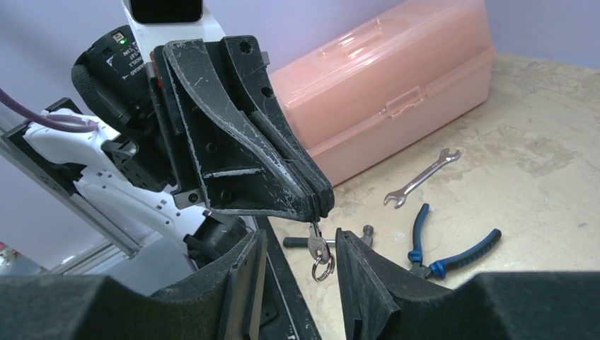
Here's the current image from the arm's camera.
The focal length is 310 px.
Give me the range from the camera to the silver wrench at <422, 177>.
About 559 mm.
Depth estimate for point <471, 138>, please.
About 584 mm.
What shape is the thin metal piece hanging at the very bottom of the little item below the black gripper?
It is a round ring.
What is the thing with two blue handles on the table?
It is a pair of pliers or cutters.
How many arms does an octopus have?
Eight arms
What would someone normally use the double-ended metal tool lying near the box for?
It is normally used for tightening or loosening nuts and bolts.
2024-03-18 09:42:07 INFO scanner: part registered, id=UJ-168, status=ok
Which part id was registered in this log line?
The registered part id is UJ-168.
